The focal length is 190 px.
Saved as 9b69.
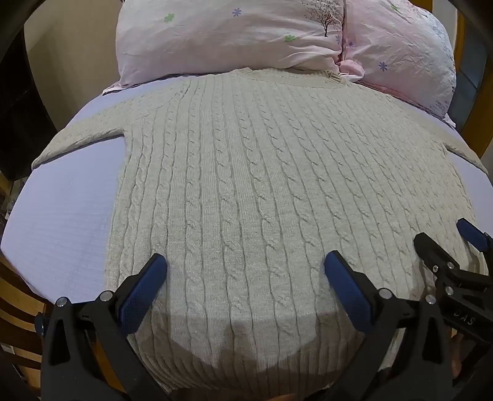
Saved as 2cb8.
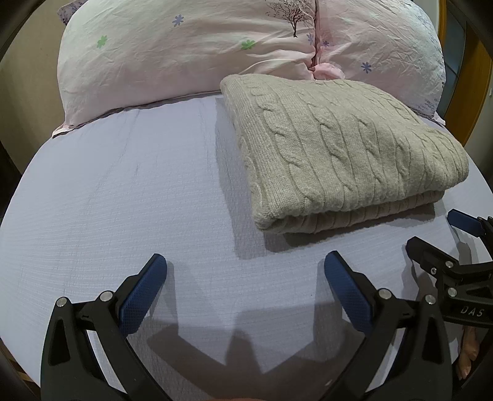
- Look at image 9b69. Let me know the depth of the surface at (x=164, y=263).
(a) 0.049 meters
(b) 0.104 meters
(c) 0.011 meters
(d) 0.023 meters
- (b)
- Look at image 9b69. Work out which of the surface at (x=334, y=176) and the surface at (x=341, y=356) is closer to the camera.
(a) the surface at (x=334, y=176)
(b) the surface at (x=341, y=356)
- (b)
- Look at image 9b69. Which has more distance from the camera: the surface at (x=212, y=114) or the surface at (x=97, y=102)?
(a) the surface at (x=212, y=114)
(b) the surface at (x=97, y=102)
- (b)
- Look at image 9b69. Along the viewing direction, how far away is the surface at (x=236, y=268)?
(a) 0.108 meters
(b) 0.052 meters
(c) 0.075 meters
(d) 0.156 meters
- (a)
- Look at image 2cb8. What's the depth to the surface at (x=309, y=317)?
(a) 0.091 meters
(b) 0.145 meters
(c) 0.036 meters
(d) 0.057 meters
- (a)
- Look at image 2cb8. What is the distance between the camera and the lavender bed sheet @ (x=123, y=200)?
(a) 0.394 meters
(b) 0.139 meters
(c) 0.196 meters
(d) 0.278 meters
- (b)
